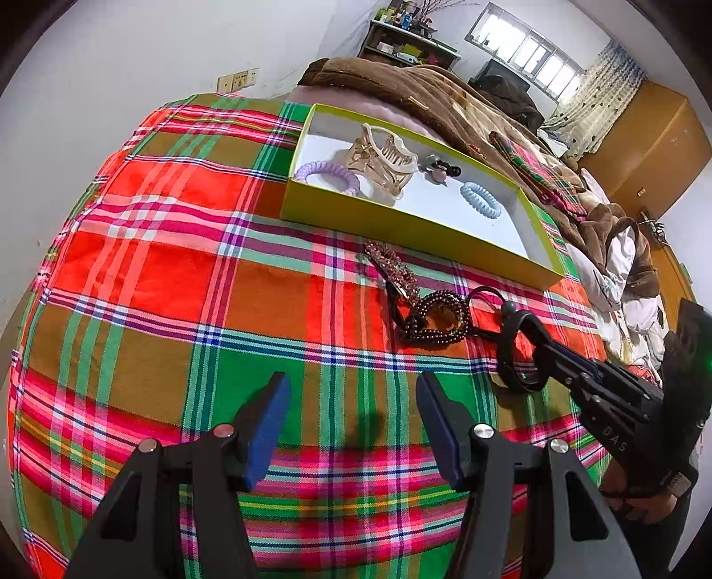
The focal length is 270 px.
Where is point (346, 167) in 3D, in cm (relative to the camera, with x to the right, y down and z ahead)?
(-0.4, -11.8, 21.2)

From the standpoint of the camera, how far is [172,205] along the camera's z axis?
0.144m

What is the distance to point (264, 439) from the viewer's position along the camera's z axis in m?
0.080

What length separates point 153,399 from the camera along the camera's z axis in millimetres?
99

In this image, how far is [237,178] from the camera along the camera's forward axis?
0.177 meters

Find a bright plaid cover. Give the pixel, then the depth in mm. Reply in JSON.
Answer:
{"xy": [177, 276], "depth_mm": 128}

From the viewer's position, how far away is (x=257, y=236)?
0.520 feet

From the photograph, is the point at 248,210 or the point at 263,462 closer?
the point at 263,462

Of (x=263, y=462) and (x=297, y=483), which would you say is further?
(x=297, y=483)

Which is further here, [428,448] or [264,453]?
[428,448]

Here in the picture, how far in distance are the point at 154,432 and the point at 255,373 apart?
2.38 inches

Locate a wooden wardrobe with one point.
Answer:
[654, 147]

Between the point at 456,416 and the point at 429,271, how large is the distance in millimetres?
129

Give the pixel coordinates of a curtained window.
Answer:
[525, 40]

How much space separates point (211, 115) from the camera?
208mm

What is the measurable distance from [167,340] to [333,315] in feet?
0.300

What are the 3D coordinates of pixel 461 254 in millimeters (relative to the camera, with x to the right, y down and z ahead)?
(86, -41, 202)

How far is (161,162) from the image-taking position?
0.520 ft

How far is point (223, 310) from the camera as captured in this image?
13.1 centimetres

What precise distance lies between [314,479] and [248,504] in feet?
0.111
